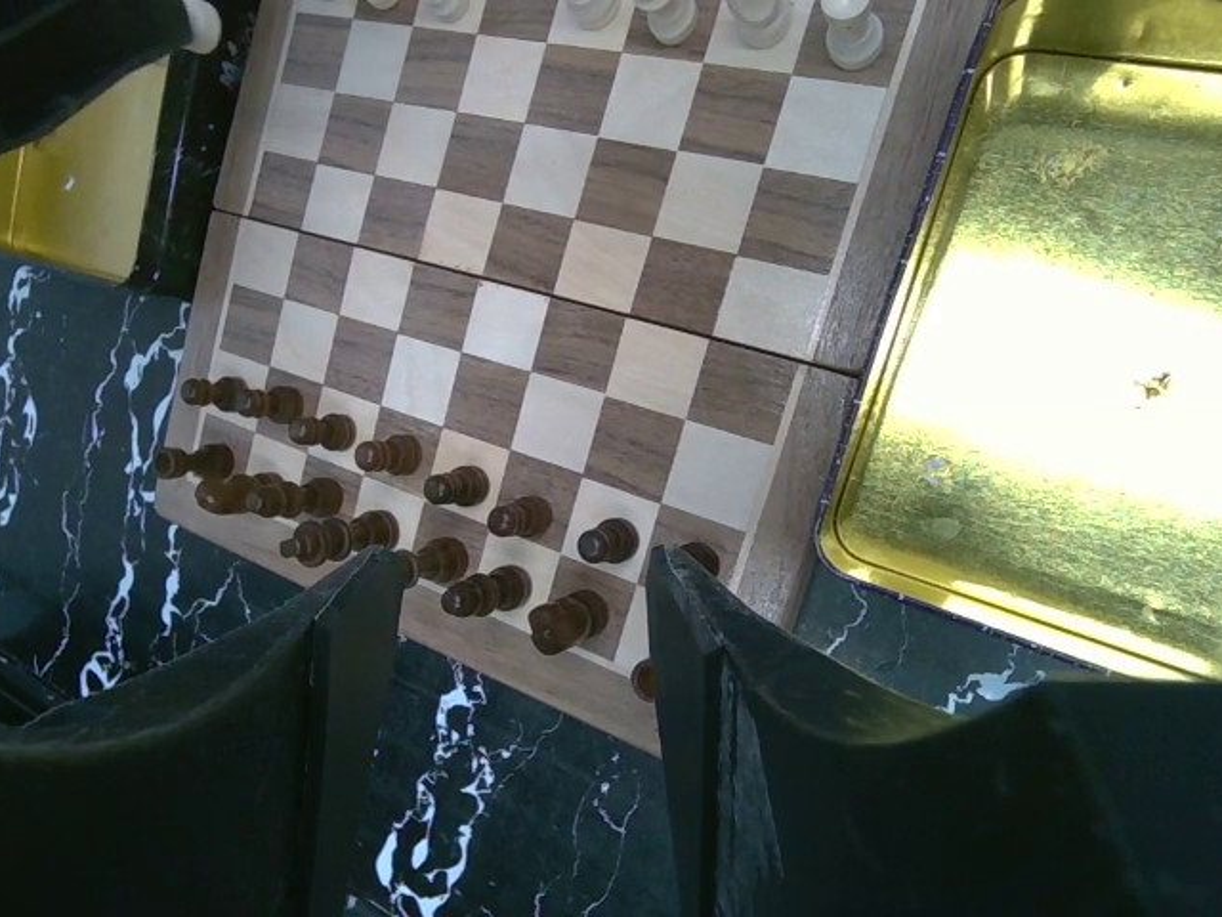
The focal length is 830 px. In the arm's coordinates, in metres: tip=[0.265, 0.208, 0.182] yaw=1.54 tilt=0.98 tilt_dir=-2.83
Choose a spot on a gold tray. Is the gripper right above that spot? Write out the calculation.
Gold tray: at (1102, 482)
Going straight down, the gripper lands at: (719, 528)
Gap right in the image ≈ 0.113 m
Gap up in the image ≈ 0.014 m
Image right, in the arm's axes = (cos(yaw), sin(yaw)) = (cos(1.54), sin(1.54)) = (0.031, 1.000)
Image up, in the arm's axes = (-sin(yaw), cos(yaw)) = (-1.000, 0.031)
Move = gap right × image right + gap up × image up = 0.113 × (0.031, 1.000) + 0.014 × (-1.000, 0.031) = (-0.010, 0.113) m
Target = tip + move = (0.265, 0.208) + (-0.010, 0.113) = (0.255, 0.321) m
Distance to move = √((-0.010)² + 0.113²) = 0.113 m
Lined up (within 0.02 m)? 0.113 ≥ 0.02, so no
